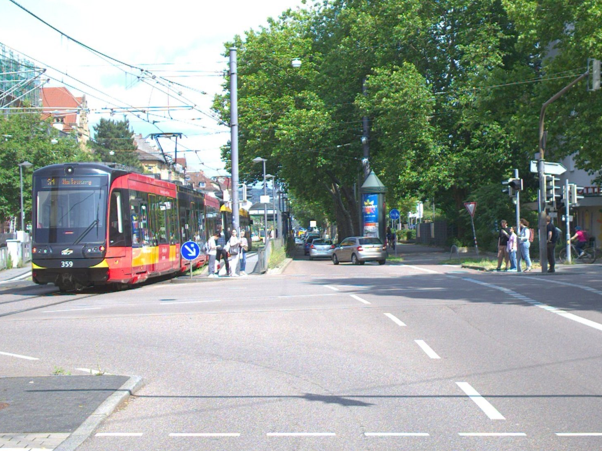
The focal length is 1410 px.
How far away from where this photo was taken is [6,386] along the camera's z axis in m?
13.1

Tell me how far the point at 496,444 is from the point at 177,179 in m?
42.5

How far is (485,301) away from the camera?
29.6 m

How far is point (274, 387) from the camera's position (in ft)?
45.0

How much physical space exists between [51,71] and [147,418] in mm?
38675

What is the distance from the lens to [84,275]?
116 ft

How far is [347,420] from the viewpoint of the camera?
11243mm

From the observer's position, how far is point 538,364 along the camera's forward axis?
1636 centimetres

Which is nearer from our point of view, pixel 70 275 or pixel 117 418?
pixel 117 418

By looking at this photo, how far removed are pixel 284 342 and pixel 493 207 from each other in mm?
59809

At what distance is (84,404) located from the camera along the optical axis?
11.8 meters

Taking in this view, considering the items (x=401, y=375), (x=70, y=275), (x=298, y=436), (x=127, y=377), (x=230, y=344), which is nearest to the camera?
(x=298, y=436)

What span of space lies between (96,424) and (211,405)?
1616mm

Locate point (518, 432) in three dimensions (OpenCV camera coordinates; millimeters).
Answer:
(1624, 1536, 10496)

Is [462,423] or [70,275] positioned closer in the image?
[462,423]

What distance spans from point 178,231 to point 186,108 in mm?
6118

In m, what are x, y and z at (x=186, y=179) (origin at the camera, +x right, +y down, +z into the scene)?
(-4.32, -1.73, 53.17)

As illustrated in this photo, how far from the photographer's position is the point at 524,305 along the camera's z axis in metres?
28.1

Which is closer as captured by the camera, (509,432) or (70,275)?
(509,432)

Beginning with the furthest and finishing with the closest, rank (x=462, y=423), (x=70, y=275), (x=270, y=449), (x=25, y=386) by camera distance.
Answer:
(x=70, y=275)
(x=25, y=386)
(x=462, y=423)
(x=270, y=449)

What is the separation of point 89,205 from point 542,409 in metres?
32.4

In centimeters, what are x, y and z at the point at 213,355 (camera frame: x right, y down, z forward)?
(-110, 163, 1778)

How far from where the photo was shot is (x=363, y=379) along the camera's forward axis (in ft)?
48.1
